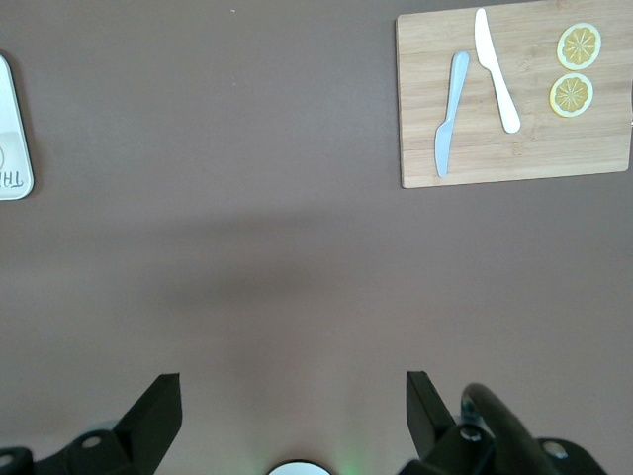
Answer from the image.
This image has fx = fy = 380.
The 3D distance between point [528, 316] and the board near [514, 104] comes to 13.0 in.
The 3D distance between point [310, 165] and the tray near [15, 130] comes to 17.8 in.
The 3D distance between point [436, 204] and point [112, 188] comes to 19.8 in.
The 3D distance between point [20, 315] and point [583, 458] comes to 31.5 in.
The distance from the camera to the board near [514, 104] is 21.3 in.
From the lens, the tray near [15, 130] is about 22.7 in away.
